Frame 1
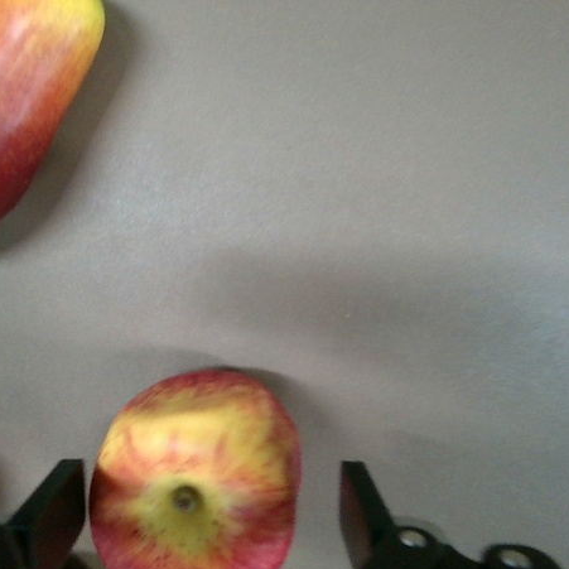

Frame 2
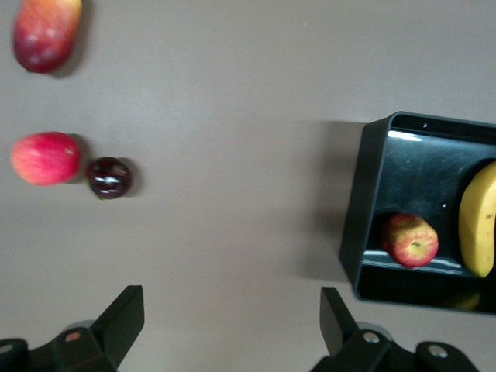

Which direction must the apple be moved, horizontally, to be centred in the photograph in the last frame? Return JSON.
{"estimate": "left"}
